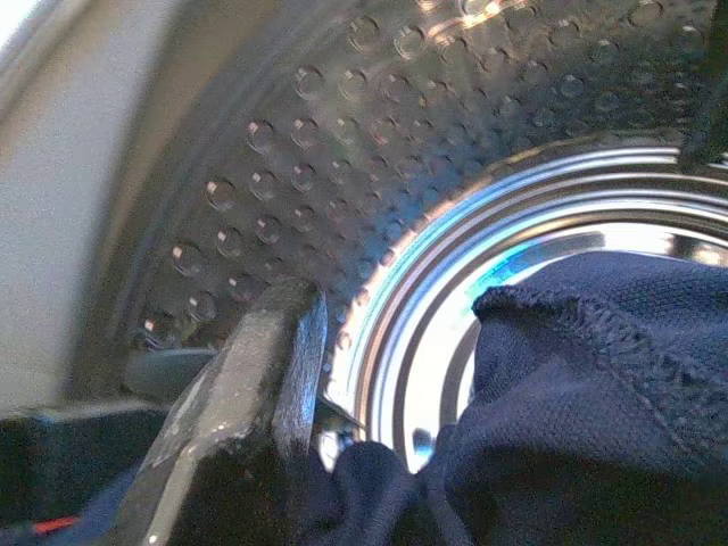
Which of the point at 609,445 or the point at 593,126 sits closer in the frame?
the point at 609,445

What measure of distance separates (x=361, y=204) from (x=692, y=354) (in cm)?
40.2

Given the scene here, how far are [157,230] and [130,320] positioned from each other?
5.6cm

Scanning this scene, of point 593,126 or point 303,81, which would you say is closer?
point 303,81

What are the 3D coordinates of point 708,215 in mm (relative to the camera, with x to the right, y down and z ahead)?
(373, -58, 497)

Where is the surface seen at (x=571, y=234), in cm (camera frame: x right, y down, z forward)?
(25.0, -4.1, 55.7)

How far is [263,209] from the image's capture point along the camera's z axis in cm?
35.5

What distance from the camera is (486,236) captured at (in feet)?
1.84

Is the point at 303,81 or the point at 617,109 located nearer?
the point at 303,81

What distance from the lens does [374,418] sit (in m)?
0.55

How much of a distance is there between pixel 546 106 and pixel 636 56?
83 millimetres

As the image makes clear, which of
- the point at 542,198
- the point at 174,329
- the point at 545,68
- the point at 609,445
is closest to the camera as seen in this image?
the point at 609,445

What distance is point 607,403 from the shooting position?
0.07m

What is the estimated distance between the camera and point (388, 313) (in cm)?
54.7

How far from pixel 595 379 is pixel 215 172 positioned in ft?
0.95

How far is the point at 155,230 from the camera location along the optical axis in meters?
0.27

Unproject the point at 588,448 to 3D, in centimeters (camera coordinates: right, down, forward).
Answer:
(3.1, 2.6, 6.4)

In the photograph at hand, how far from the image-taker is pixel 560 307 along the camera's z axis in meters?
0.08

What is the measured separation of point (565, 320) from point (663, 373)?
1.9 cm

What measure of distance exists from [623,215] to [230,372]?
577 millimetres

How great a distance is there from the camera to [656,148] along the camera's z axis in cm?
48.2

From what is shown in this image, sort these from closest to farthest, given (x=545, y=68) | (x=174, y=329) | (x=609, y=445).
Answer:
(x=609, y=445)
(x=174, y=329)
(x=545, y=68)

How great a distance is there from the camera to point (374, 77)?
0.35 m
